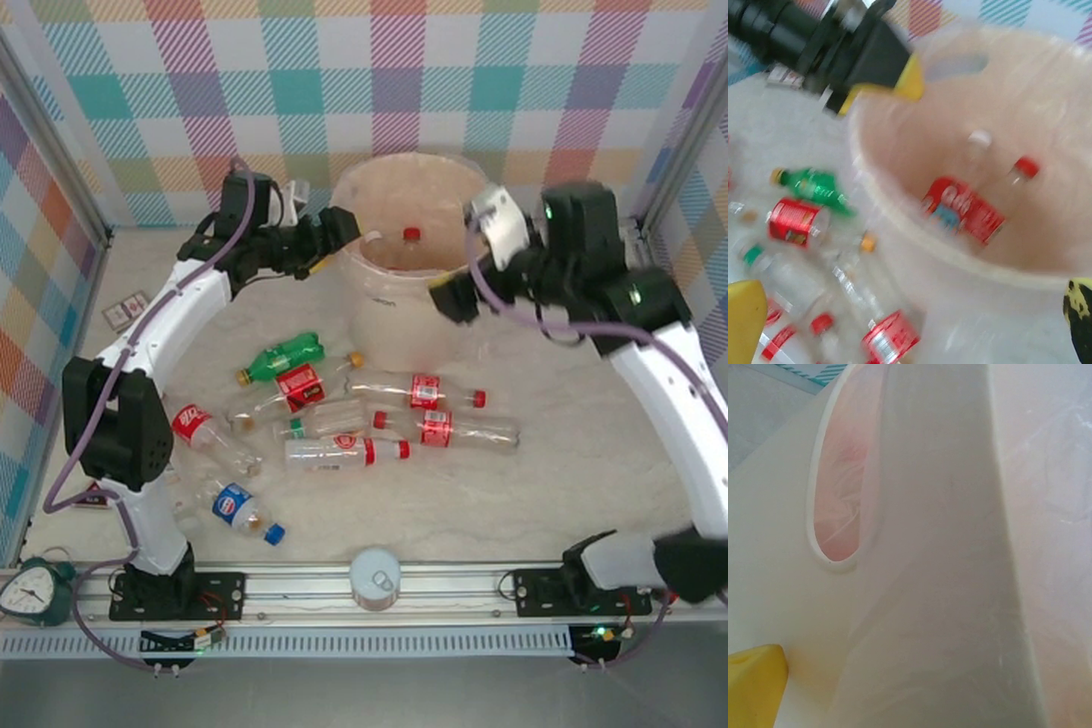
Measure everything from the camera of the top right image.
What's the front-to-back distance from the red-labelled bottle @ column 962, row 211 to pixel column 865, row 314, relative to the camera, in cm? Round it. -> 6 cm
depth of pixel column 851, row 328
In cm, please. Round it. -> 41 cm
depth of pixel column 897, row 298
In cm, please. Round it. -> 44 cm
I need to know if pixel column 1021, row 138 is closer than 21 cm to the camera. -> no
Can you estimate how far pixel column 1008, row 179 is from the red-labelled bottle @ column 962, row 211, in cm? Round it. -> 10 cm
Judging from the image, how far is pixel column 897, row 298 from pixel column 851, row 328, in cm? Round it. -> 8 cm
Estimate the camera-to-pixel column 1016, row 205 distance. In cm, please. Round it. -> 40 cm
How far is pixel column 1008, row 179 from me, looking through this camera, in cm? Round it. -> 41 cm
